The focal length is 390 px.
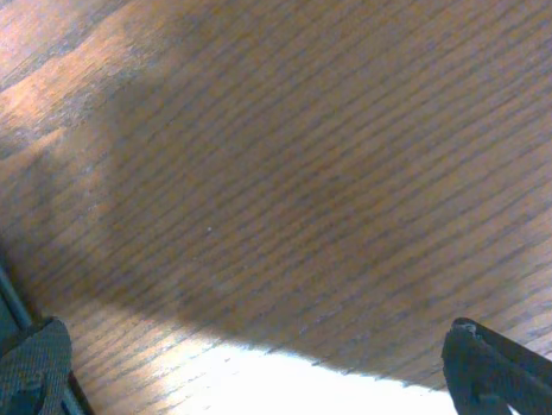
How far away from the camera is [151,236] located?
0.118 metres

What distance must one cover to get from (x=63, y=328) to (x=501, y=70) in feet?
0.422

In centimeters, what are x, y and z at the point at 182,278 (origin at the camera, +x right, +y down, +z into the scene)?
(-2.9, 2.2, 11.7)

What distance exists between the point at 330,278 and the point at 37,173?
100 millimetres

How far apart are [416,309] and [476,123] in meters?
0.052

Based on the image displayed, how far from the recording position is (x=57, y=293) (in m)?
0.123

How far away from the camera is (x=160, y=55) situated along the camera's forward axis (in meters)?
0.115

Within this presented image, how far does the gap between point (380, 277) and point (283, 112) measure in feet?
0.176

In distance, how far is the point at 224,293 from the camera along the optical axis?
0.377ft

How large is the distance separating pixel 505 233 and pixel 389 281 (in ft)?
0.104

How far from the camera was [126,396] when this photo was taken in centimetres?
12.1

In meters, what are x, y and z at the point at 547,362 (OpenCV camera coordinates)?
(0.050, 0.028, 0.072)

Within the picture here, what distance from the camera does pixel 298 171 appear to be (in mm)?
110

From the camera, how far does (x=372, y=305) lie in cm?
10.9

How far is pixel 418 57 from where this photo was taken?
10.5 centimetres

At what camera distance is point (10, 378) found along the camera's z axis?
0.071m

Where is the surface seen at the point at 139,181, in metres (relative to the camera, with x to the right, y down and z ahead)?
(-0.043, -0.008, 0.118)

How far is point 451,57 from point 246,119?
5.7 centimetres
